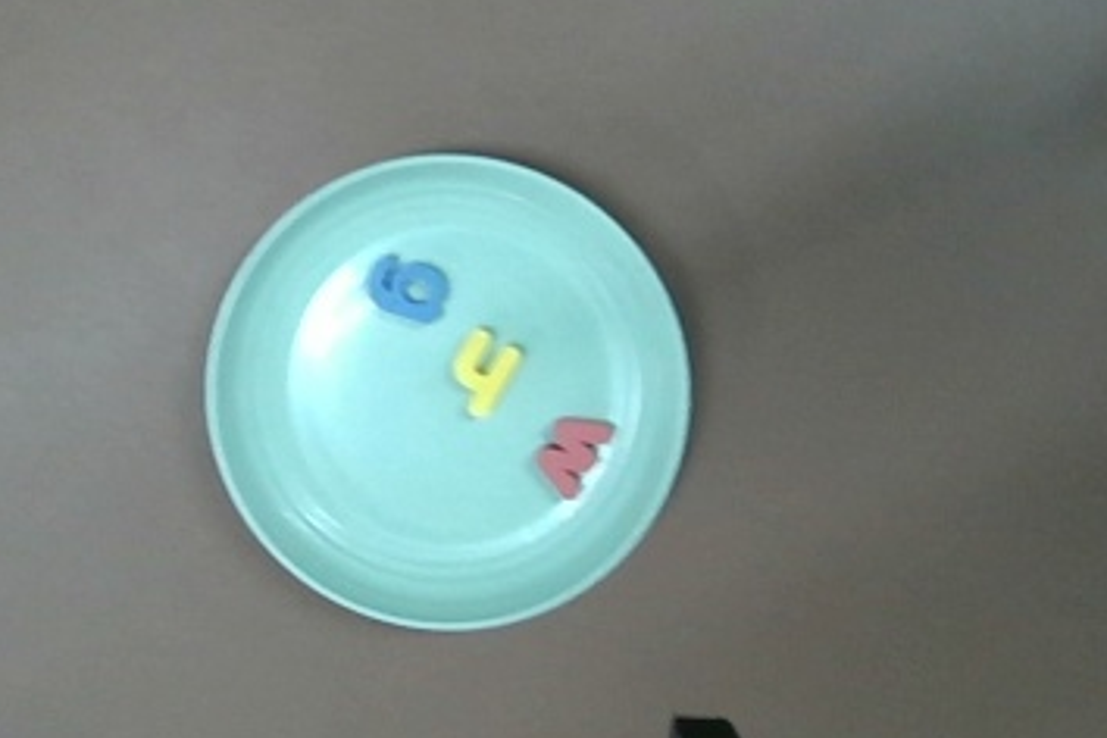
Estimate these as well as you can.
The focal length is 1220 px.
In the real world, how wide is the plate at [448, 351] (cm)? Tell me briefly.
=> Somewhere near 20.0 cm.
